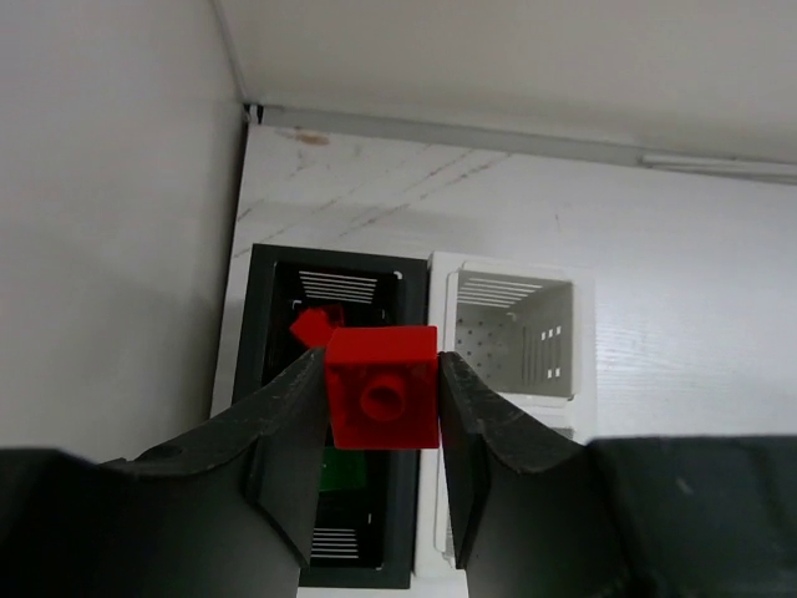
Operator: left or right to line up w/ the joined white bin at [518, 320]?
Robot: Right, that's it.
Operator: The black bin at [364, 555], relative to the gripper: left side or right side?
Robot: Left, judging by the image.
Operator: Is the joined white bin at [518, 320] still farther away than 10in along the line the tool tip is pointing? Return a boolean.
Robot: false
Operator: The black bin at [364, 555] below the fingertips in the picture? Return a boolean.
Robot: True.
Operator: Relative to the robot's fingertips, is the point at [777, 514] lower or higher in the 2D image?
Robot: In the 2D image, the point at [777, 514] appears lower than the robot's fingertips.
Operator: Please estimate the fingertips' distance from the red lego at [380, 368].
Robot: My estimate: 0.6in.
